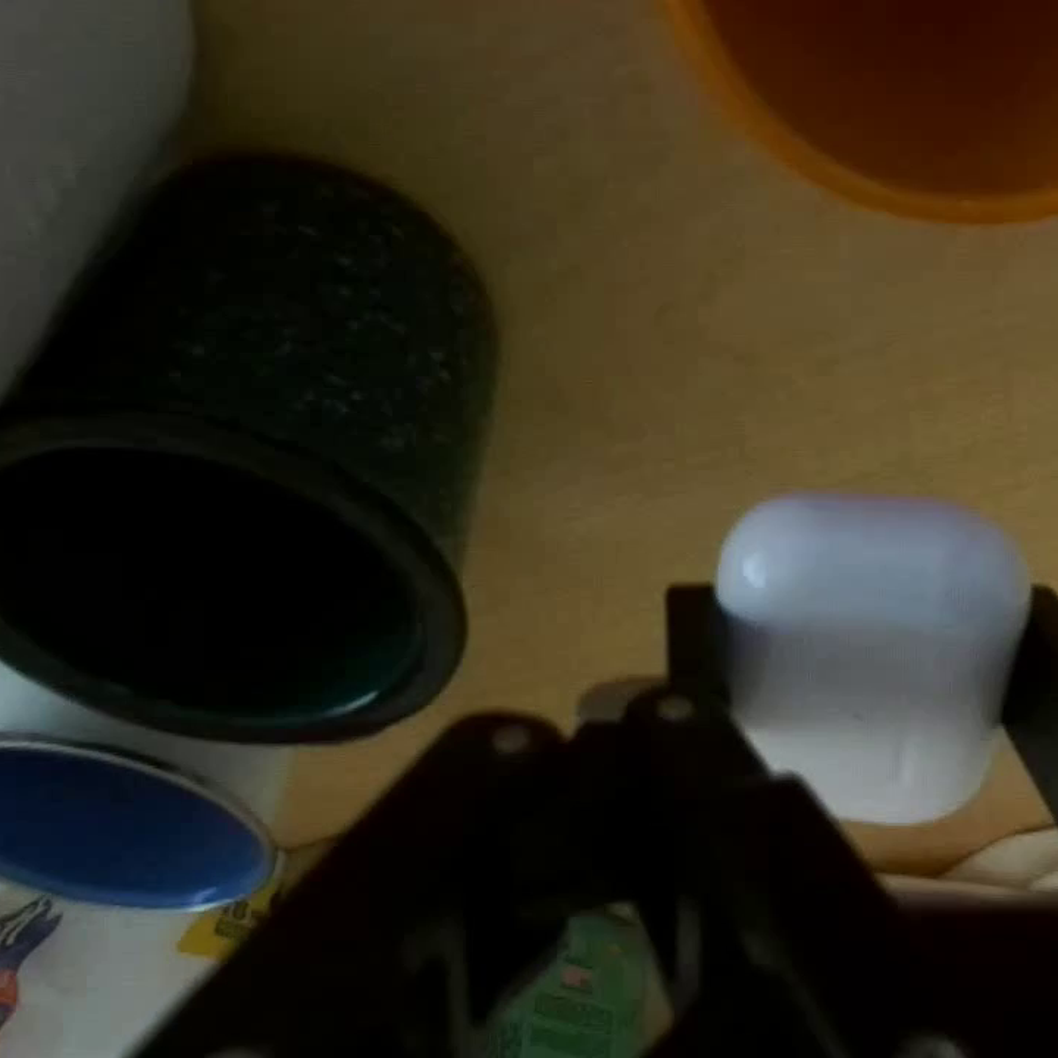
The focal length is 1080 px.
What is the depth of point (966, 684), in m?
0.144
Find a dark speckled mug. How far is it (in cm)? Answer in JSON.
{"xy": [184, 541], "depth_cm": 26.4}
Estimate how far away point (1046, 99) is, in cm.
15.1
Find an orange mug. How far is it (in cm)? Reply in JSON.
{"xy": [974, 112], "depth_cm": 15.3}
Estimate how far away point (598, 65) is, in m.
0.216
